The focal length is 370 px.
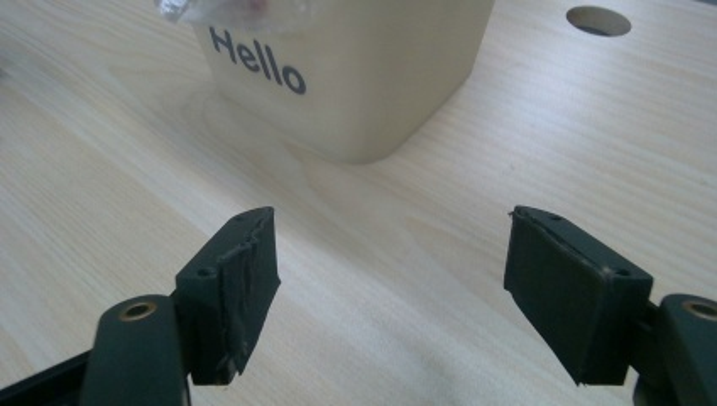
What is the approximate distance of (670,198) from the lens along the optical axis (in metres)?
0.192

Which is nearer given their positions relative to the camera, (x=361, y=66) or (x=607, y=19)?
(x=361, y=66)

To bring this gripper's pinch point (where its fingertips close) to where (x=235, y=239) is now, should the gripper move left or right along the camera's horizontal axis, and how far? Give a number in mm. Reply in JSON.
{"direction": "left", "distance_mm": 36}

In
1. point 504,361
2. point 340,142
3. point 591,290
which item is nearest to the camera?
point 591,290

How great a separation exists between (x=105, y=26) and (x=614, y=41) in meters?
0.404

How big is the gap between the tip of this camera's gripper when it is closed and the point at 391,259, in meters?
0.063

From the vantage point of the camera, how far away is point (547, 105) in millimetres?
235

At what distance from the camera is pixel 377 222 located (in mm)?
184

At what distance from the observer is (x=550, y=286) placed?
0.080m

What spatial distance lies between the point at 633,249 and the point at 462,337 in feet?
0.320

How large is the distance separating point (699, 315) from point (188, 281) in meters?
0.088

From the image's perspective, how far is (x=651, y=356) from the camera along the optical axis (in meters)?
0.063

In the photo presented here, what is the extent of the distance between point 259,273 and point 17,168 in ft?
0.707

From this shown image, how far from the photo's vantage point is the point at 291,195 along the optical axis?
19.4cm

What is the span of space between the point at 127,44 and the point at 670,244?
371mm

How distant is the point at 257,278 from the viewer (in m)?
0.084

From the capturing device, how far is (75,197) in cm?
19.7

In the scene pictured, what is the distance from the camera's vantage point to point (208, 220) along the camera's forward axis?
0.186 meters

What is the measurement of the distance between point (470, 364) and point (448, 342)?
0.011 meters

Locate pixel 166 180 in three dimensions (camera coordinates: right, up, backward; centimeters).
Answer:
(-10.5, 1.3, -20.2)

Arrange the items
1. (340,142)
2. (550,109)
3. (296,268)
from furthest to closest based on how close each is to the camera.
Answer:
(550,109)
(340,142)
(296,268)

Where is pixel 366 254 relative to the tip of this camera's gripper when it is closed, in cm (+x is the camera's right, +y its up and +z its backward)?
(-0.5, -1.6, -6.2)

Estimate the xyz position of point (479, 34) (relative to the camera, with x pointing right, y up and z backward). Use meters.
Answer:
(0.076, 0.105, -0.225)

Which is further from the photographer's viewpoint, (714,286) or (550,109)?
(550,109)

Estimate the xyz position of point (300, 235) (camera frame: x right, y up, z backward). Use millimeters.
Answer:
(-28, -16, -180)

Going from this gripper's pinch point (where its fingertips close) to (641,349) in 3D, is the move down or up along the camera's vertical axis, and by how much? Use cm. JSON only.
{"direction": "down", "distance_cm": 1.8}

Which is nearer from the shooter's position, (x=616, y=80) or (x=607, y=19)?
(x=616, y=80)
